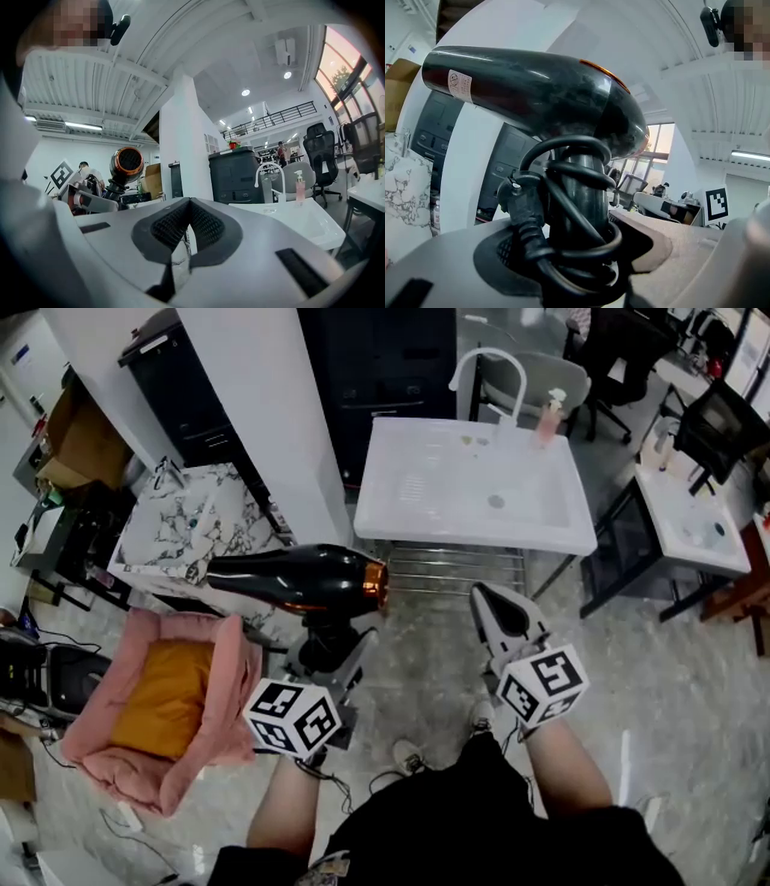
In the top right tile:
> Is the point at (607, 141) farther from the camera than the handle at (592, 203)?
Yes.
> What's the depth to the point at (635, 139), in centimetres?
It's roughly 11 centimetres from the lens.
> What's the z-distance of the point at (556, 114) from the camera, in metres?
It's 0.09 metres away.
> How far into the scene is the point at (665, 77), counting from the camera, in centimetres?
It's 134 centimetres away.
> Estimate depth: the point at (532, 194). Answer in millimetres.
About 74 millimetres from the camera.
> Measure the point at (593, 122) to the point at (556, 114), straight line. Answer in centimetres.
Estimated: 3 centimetres.
